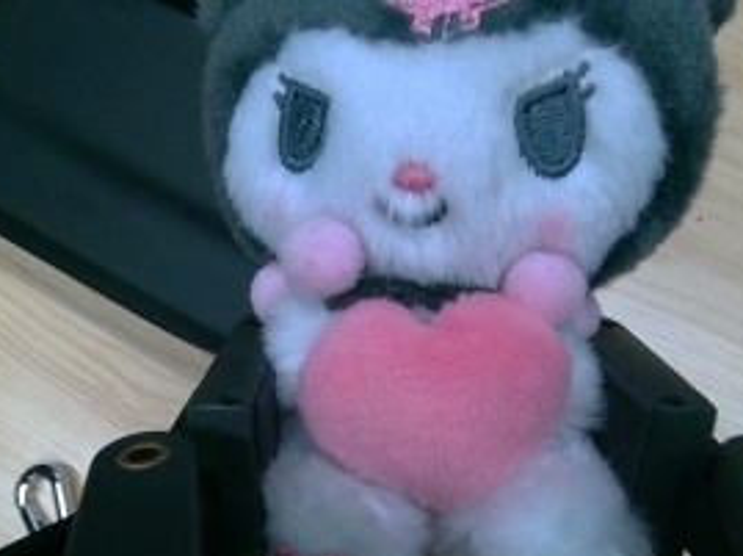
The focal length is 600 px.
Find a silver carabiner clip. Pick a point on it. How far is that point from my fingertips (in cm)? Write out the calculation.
Where the fingertips would meet: pixel (422, 366), depth ≈ 11.2 cm
Silver carabiner clip: pixel (45, 471), depth ≈ 24.9 cm
Ahead = object depth - fingertip depth = 24.9 - 11.2 = 13.7 cm
Right of the fingertips ≈ -14.6 cm
Down from the fingertips ≈ 5.2 cm
Straight-line distance = √(ahead² + right² + down²) = √(13.7² + (-14.6)² + 5.2²) = 20.7 cm
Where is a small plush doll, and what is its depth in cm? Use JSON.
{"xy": [459, 142], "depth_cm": 7.3}
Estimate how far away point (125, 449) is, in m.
0.07
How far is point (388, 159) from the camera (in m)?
0.07
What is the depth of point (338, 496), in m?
0.08
